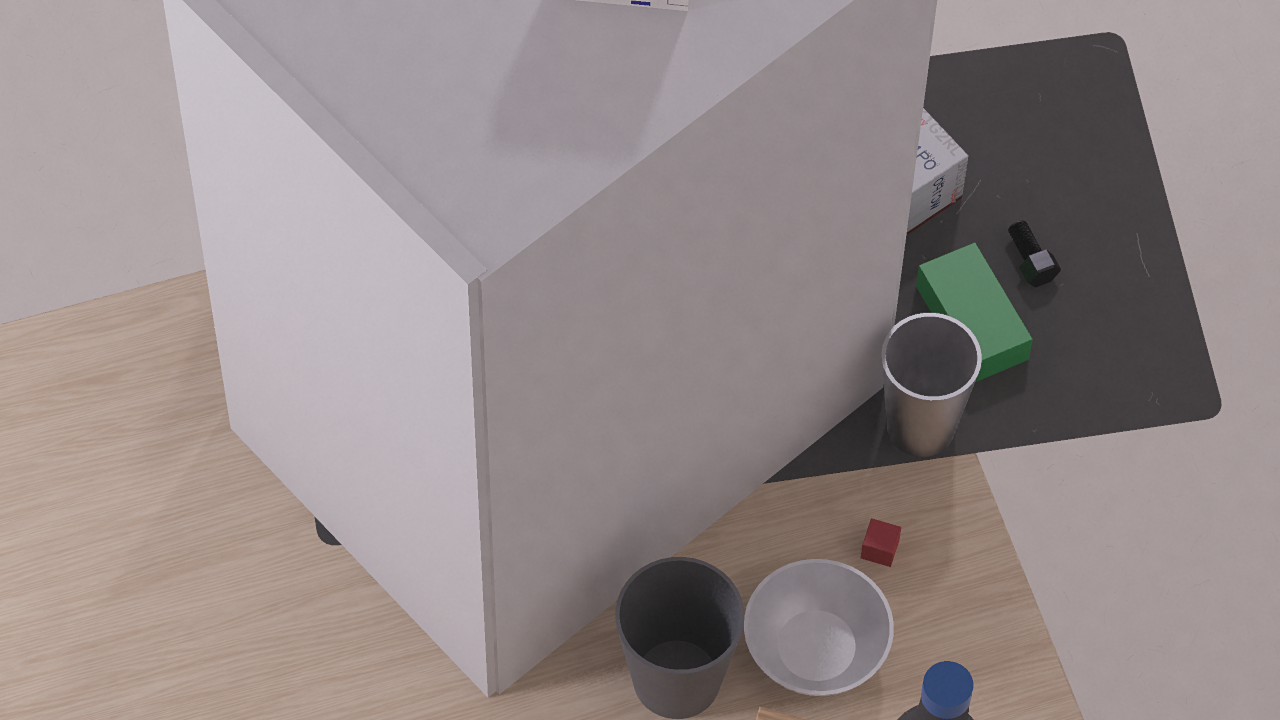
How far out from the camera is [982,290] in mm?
3131

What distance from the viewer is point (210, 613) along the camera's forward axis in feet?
9.94

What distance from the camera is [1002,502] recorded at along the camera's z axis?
4.07 meters

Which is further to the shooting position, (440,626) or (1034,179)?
(1034,179)

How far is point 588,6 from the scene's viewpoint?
2.58 m

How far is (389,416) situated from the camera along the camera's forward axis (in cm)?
276.8

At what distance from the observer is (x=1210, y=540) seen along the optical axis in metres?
4.05

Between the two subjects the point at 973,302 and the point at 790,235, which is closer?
the point at 790,235

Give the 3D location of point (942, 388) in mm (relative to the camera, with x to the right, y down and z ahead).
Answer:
(225, 21, 3098)

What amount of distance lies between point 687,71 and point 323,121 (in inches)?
8.84

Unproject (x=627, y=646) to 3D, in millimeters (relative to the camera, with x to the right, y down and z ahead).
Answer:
(-9, 199, 2903)

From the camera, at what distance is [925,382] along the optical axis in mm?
3101

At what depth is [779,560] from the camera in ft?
10.03

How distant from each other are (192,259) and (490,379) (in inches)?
64.75

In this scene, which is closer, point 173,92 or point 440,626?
point 440,626

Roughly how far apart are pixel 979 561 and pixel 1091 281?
255 millimetres

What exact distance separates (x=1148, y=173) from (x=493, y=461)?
750mm
